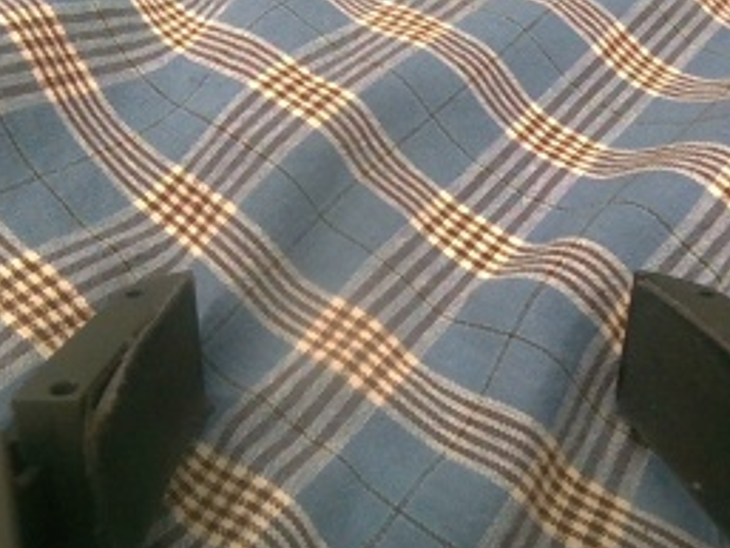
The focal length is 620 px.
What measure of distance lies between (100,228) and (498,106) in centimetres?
11.0

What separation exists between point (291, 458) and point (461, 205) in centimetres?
8.0

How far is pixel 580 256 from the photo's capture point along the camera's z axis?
12.5 centimetres

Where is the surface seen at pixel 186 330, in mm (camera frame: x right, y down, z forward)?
(-27, 8, 91)

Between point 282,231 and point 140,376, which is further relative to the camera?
point 282,231

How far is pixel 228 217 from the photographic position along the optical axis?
0.127 meters

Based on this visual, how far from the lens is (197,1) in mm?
174

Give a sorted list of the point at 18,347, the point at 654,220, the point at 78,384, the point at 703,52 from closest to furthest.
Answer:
the point at 78,384
the point at 18,347
the point at 654,220
the point at 703,52

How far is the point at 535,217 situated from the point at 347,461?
0.080 meters

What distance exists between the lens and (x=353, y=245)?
0.444 feet

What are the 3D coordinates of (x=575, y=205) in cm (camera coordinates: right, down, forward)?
(5.1, -1.6, 15.0)

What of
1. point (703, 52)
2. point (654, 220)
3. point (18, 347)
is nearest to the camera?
point (18, 347)

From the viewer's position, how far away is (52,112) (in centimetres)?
12.8

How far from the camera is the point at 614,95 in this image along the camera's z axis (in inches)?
7.07

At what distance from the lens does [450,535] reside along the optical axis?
3.52 inches

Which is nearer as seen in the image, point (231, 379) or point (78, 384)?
point (78, 384)

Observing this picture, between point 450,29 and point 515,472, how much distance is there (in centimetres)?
13.1

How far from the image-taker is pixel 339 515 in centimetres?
9.3

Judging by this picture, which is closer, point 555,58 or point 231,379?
point 231,379

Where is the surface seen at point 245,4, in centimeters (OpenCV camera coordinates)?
(-3.5, -7.8, 17.6)

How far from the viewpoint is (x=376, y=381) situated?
110 mm

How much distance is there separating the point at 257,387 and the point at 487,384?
4.0 cm

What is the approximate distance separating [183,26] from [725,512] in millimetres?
163
